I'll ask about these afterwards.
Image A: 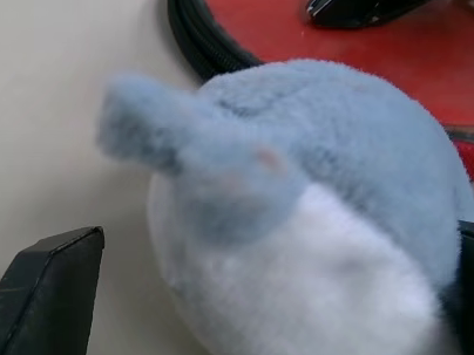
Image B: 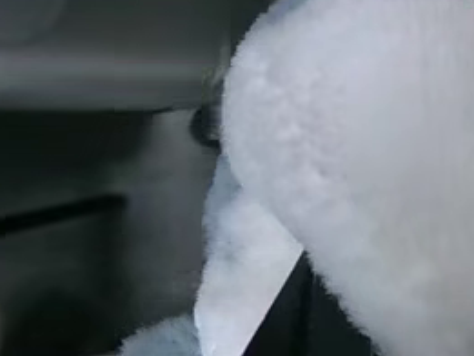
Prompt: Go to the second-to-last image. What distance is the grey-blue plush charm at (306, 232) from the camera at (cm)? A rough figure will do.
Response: approx. 7 cm

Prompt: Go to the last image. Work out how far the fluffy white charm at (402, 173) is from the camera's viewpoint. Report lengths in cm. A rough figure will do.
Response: approx. 6 cm

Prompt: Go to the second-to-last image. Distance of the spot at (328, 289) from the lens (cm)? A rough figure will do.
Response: approx. 8 cm

